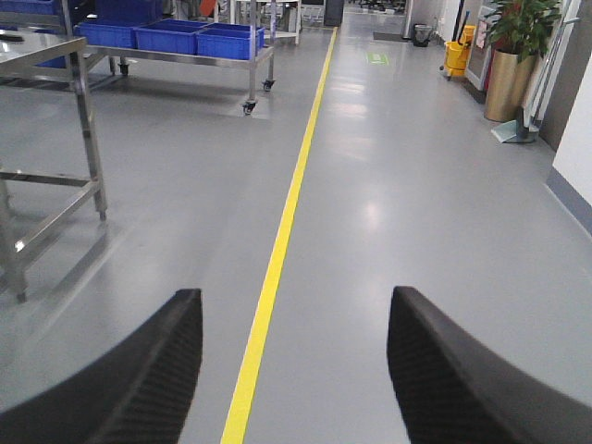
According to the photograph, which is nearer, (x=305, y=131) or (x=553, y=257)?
(x=553, y=257)

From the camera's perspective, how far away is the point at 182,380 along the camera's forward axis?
0.378ft

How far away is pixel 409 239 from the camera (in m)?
2.10

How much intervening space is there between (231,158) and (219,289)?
1.25 metres

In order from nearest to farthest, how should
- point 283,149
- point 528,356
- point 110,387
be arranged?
point 110,387 → point 528,356 → point 283,149

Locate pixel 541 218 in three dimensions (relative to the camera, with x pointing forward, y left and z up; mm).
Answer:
(2370, -1258, -58)

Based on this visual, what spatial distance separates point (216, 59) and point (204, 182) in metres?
1.38

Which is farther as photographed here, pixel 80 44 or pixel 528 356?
pixel 80 44

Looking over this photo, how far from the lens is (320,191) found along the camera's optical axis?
2.48 m

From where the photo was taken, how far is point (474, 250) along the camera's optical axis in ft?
6.76

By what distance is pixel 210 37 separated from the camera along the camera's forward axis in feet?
11.25

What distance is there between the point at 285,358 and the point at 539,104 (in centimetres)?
297.5

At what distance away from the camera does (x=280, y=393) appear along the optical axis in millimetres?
1311

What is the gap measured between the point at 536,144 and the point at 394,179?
1.40 metres

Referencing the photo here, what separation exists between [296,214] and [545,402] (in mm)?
2159

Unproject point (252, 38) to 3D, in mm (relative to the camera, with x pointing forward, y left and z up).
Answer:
(3316, 312, 1221)

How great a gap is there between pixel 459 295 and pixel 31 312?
59.76 inches

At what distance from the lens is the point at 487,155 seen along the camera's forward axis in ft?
10.19

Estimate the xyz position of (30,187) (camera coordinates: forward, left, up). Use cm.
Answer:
(230.2, 132.7, 10.1)

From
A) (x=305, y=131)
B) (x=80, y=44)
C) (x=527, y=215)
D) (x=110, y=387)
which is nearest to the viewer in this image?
(x=110, y=387)

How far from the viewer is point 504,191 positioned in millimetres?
2625

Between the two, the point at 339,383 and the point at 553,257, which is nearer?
the point at 339,383

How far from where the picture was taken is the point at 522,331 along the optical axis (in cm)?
161.1
